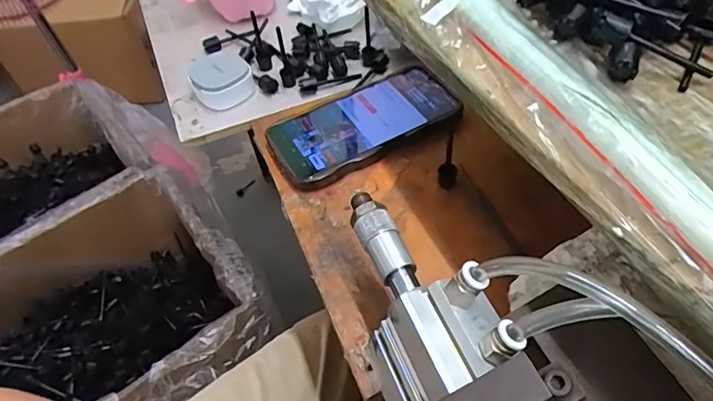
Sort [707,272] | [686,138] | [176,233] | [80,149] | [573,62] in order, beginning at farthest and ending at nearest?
[80,149]
[176,233]
[573,62]
[686,138]
[707,272]

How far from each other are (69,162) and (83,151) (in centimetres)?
6.3

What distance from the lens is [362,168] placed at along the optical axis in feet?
1.337

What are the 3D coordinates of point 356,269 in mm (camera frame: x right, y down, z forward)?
(1, 49, 356)

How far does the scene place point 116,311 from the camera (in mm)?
777

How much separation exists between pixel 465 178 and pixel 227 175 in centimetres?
110.2

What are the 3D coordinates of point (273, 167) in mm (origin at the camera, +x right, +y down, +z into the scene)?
(-70, -28, 420)

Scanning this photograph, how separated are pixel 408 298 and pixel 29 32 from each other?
1.345 metres

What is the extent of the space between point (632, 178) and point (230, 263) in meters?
0.559

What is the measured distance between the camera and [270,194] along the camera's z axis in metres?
1.318

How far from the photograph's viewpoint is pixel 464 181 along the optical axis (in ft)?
1.274

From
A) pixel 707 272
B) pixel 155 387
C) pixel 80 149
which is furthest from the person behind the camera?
pixel 80 149

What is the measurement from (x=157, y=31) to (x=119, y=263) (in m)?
0.448

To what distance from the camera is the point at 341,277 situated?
35.4 cm

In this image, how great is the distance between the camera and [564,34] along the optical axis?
0.267m

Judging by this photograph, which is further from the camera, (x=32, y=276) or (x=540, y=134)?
(x=32, y=276)

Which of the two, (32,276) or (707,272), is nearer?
(707,272)

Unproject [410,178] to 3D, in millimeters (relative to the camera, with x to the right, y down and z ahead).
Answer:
(44, -18, 403)

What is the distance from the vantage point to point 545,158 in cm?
23.1

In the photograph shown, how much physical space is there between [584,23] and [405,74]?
0.707 ft

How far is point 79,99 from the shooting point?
938 millimetres

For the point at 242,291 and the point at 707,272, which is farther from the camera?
the point at 242,291

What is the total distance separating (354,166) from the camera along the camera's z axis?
0.406m
